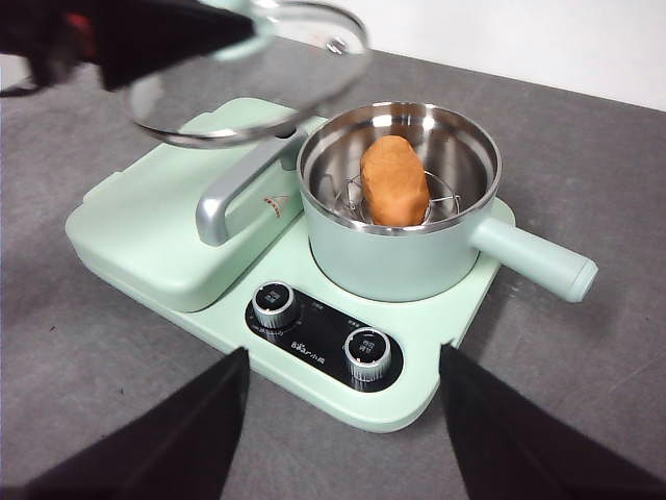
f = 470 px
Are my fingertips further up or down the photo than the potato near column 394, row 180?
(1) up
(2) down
2

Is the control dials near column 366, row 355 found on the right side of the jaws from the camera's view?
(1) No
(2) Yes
2

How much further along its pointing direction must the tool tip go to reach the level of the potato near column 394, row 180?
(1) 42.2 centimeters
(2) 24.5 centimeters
2

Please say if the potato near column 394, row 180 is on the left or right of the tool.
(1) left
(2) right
2

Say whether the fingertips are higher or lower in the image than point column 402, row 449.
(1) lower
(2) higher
2

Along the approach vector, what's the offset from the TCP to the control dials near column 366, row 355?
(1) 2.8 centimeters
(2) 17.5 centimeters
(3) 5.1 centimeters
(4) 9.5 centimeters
2

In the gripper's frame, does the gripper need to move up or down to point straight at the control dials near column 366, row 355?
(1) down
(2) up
1

